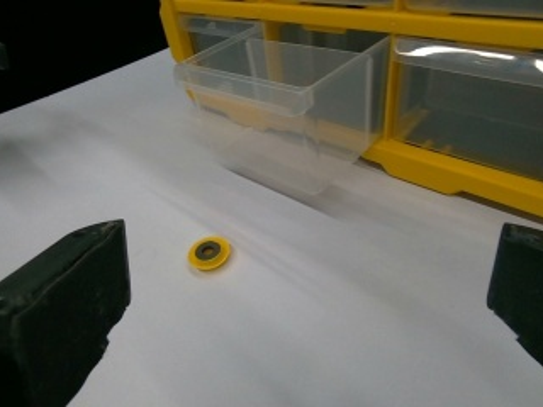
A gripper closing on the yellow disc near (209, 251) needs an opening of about 2.8 centimetres.
